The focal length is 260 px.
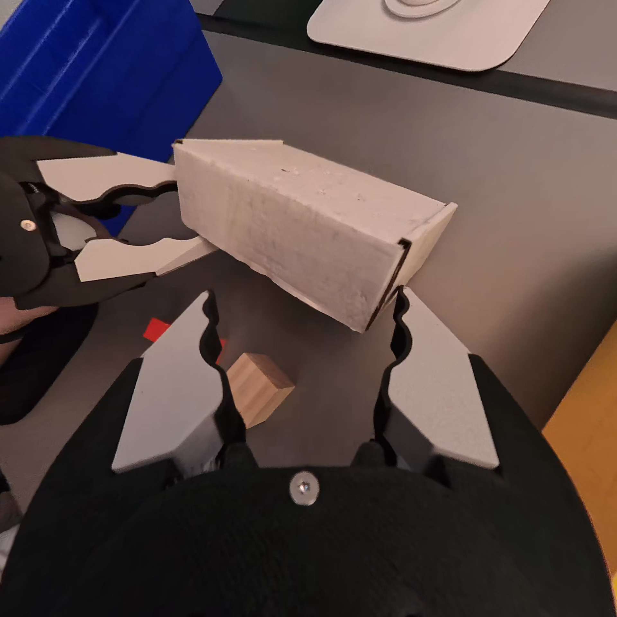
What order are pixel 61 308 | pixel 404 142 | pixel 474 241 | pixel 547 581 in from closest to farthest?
pixel 547 581, pixel 474 241, pixel 404 142, pixel 61 308

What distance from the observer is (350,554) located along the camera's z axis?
1.66 inches

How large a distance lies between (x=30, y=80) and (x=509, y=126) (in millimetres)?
544

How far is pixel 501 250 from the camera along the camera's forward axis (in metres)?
0.196

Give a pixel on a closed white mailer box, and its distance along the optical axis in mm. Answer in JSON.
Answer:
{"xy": [300, 230], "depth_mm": 129}

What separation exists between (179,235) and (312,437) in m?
0.251

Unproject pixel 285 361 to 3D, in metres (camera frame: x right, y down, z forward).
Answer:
(-0.020, 0.046, 0.223)

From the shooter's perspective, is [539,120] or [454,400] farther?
[539,120]

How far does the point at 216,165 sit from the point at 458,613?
0.178 meters

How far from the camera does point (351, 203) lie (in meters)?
0.134

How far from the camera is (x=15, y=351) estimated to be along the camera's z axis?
0.289 meters

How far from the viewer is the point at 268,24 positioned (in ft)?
1.075

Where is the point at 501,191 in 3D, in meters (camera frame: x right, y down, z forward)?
(0.153, -0.093, 0.206)

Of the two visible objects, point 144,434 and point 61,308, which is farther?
point 61,308

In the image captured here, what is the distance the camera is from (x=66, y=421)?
27.3cm

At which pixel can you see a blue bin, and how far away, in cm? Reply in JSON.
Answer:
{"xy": [100, 67], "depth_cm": 22.6}

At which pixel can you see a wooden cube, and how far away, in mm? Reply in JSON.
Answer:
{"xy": [260, 390], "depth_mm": 183}

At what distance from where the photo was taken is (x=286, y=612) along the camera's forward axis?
0.122ft

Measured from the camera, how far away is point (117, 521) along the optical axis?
0.161 feet

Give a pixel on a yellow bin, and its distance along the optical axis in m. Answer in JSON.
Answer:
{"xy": [587, 434], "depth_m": 0.123}

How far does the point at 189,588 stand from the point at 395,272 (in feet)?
0.369
